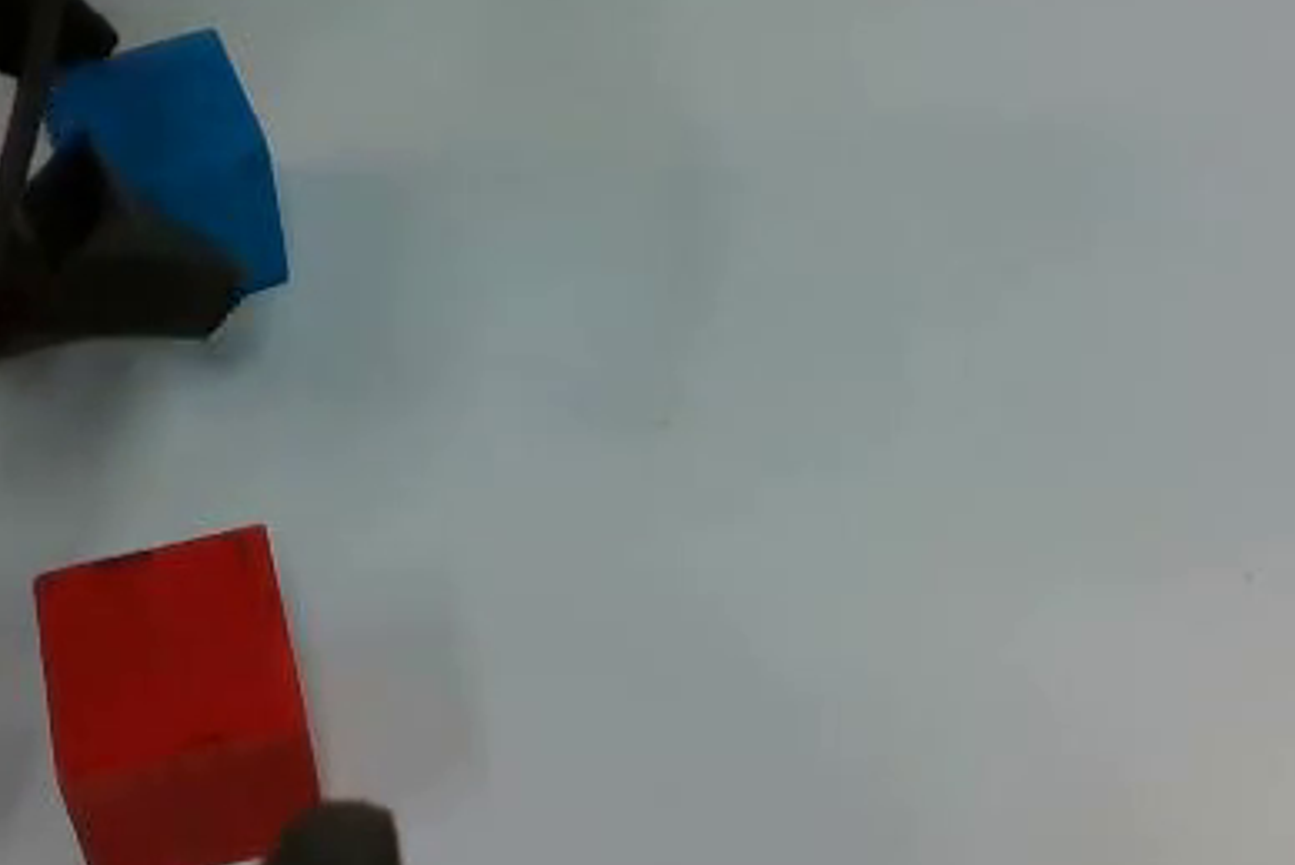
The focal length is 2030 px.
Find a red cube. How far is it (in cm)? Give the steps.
Position in the image: (178, 703)
Opposite edges: (50, 740), (301, 682)
Size in pixels = √((301 - 50)² + (740 - 682)²) = 258 px
Actual size ≈ 4.8 cm
Distance from the camera = focal length · actual size / size in pixels = 2030 · 4.8 / 258 = 37.8 cm
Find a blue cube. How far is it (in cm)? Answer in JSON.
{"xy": [178, 158], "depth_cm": 48.4}
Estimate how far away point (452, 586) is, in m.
0.464
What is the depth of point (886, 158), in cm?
54.8
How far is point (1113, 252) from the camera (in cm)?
52.3
